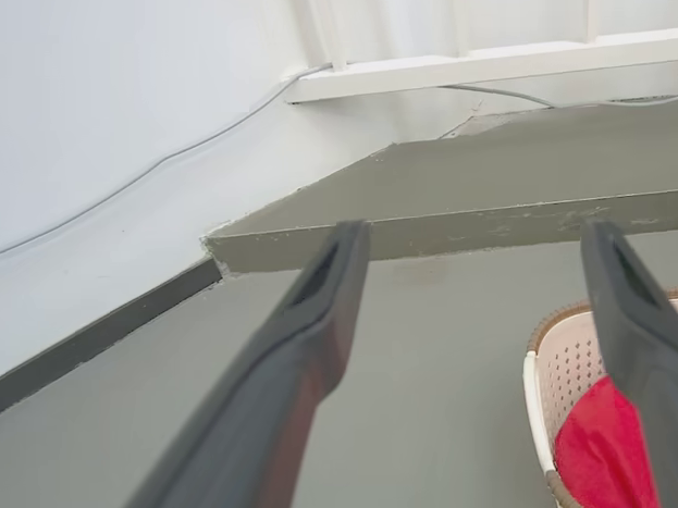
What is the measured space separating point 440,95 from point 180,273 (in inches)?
21.78

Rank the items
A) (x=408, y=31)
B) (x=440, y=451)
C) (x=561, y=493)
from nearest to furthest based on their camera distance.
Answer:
(x=561, y=493) < (x=440, y=451) < (x=408, y=31)

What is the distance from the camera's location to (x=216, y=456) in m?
0.071

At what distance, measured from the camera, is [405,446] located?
1.967 ft

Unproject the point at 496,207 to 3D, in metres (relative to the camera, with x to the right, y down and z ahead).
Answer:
(0.231, -0.069, 0.760)

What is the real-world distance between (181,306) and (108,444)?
22.7cm

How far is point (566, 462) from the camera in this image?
0.484 m

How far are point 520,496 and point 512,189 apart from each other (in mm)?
439

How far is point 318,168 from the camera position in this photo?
0.929 meters

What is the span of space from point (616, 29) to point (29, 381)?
1.096 meters

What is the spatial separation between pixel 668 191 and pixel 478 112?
0.460m

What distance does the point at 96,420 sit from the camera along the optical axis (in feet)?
2.481

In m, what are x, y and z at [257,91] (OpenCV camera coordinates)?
(-0.118, -0.239, 0.804)

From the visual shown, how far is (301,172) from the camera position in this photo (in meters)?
0.916

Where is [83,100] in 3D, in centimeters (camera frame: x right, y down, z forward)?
(-30.4, -18.7, 69.8)

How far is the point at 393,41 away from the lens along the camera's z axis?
89.4 cm

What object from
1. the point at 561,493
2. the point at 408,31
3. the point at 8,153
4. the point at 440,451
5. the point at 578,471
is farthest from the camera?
the point at 408,31

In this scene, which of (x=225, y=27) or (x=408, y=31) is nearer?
(x=225, y=27)

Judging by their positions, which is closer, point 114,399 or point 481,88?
point 114,399

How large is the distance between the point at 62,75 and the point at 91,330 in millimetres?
354

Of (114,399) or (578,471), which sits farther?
(114,399)

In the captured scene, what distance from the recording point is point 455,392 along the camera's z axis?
63.3 centimetres

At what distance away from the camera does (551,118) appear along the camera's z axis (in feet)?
3.055
